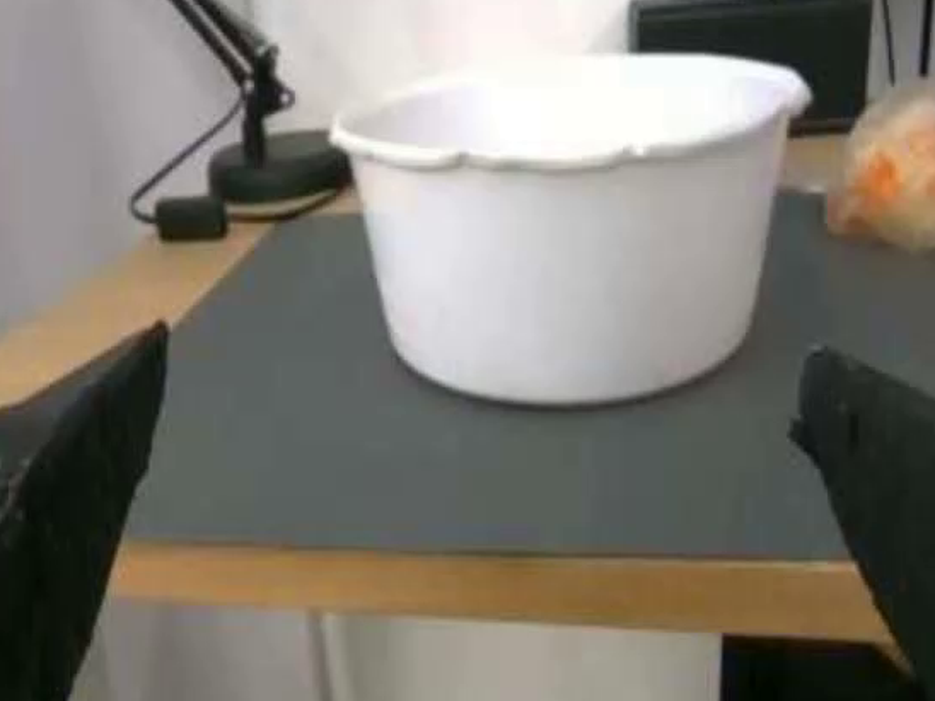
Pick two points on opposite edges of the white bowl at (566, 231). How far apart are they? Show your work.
True size ≈ 18.7 cm
Edge pixels: (372, 249), (770, 213)
Size in the image = √((770 − 372)² + (249 − 213)²) = 400 px
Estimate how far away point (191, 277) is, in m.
0.615
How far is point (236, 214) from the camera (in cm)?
73.9
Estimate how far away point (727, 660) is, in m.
1.105
